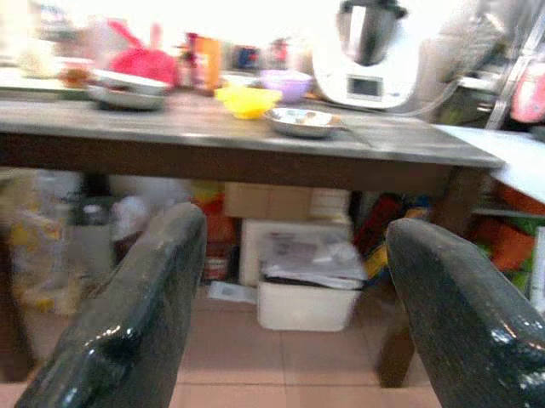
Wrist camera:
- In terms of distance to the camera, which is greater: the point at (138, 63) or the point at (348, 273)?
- the point at (348, 273)
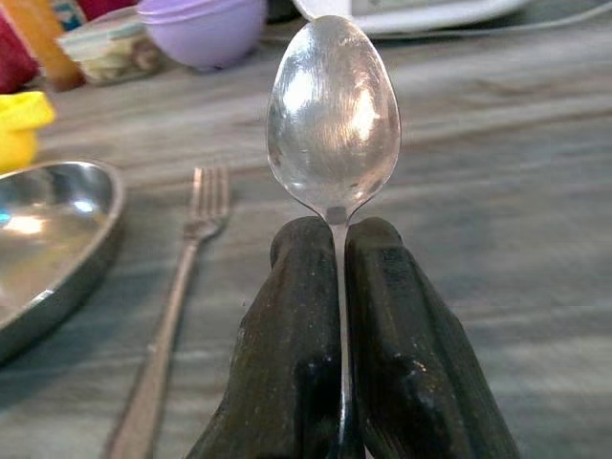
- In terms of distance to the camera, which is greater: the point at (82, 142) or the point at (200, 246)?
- the point at (82, 142)
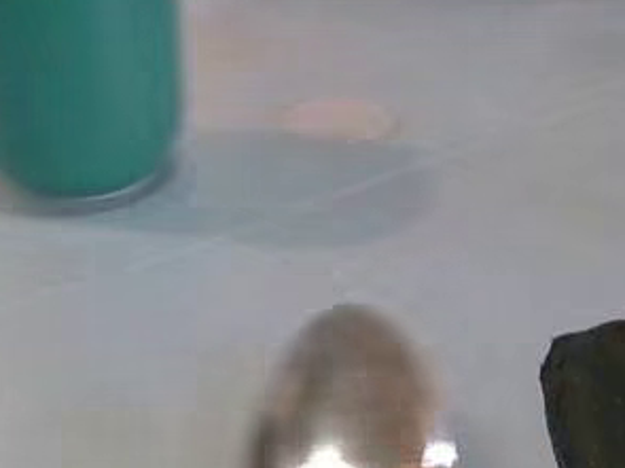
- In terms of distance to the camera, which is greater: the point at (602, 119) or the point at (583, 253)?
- the point at (602, 119)
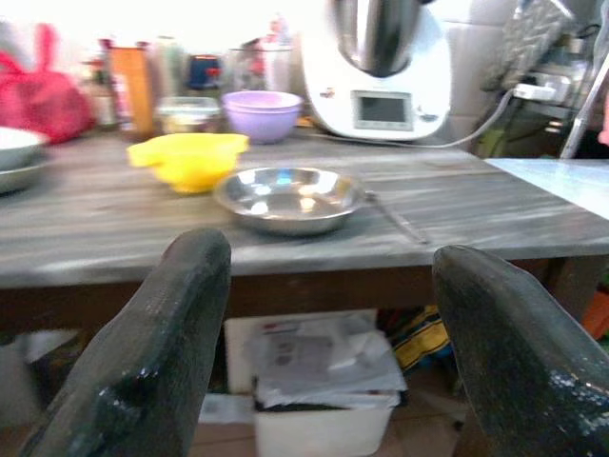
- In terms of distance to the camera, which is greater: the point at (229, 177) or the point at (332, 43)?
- the point at (332, 43)
